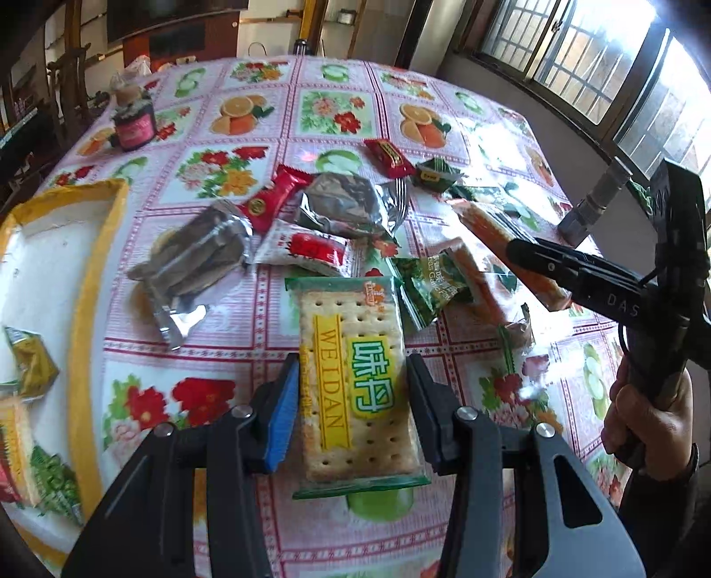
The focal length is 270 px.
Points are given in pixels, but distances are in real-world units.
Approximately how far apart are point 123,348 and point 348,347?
0.486 ft

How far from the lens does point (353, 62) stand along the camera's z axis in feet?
1.194

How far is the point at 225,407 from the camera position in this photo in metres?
0.130

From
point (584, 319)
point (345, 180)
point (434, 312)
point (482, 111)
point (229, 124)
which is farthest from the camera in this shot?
point (482, 111)

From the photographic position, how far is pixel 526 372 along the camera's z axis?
0.594ft

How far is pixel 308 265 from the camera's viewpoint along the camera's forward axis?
178 mm

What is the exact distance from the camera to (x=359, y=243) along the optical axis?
193 millimetres

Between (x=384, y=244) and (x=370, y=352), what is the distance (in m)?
0.116

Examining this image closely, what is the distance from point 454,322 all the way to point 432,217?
10.7 centimetres

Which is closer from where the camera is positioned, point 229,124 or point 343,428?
point 343,428

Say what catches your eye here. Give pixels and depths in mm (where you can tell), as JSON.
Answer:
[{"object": "pink jar", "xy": [133, 126]}, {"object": "green-edged WEIDAN cracker packet", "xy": [355, 422], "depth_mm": 98}]

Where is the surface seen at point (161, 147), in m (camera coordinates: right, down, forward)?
(-0.230, -0.175, 0.233)

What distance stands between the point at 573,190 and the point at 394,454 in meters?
1.356

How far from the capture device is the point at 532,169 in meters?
0.350

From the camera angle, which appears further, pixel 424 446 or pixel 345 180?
pixel 345 180

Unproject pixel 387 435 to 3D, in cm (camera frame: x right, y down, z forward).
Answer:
(1.3, 5.6, 9.7)

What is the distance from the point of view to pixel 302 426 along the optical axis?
0.095m

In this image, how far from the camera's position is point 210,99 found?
10.83 inches
